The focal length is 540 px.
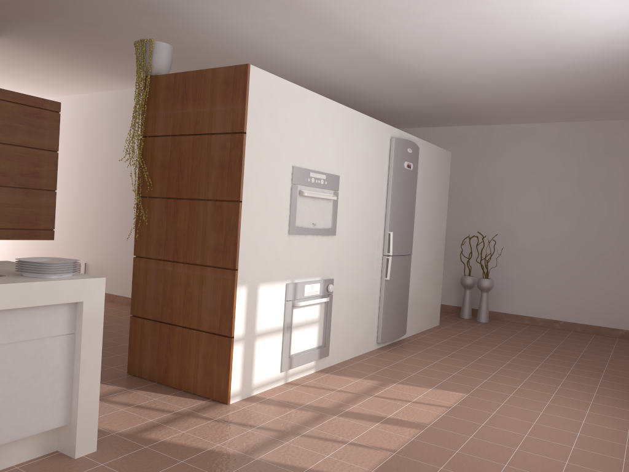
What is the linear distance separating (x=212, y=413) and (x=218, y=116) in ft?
5.67

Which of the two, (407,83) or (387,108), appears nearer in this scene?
(407,83)

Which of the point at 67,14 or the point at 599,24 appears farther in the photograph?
the point at 67,14

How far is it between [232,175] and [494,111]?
13.5 ft

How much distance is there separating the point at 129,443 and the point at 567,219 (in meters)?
5.70

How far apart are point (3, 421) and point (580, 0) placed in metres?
3.64

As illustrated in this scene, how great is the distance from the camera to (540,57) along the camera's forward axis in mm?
4247

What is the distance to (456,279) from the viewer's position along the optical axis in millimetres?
7272

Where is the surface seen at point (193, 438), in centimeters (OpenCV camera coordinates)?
(-60, 100, 270)

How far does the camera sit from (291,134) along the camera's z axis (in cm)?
357

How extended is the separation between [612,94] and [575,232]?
1.86 m

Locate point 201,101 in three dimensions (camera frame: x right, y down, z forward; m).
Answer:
(-0.70, -0.83, 3.35)

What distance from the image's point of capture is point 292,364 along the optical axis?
12.2ft

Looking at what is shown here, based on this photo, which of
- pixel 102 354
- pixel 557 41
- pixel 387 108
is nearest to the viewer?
pixel 557 41

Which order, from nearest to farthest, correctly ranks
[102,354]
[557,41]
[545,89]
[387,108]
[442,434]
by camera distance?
[442,434]
[557,41]
[102,354]
[545,89]
[387,108]

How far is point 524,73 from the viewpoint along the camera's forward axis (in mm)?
4696

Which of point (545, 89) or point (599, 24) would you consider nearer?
point (599, 24)

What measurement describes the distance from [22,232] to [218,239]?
2.24 metres

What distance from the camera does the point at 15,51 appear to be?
5.05 metres

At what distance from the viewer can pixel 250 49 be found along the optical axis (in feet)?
14.8

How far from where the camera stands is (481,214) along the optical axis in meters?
7.11

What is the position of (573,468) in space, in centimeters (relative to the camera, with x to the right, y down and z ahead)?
(125, 113, 264)

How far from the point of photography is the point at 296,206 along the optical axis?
12.0 feet
